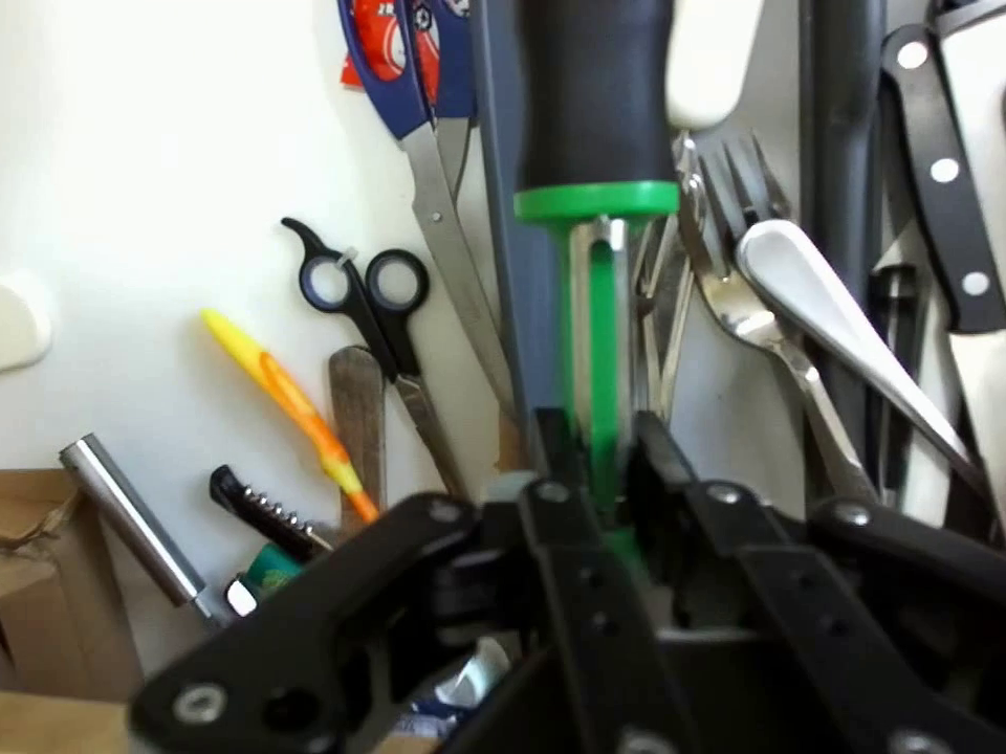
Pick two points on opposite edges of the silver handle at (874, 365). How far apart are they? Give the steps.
Real size ≈ 12.5 cm
Edge pixels: (751, 228), (985, 489)
Apparent size = √((985 - 751)² + (489 - 228)²) = 351 px
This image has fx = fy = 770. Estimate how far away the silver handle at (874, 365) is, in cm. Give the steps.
Depth = focal length × real size / apparent size = 770 × 12.5 / 351 = 27.4 cm
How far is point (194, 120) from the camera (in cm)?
34.7
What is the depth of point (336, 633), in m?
0.094
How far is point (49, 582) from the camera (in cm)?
40.9
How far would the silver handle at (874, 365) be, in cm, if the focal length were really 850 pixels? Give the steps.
Depth = focal length × real size / apparent size = 850 × 12.5 / 351 = 30.3 cm
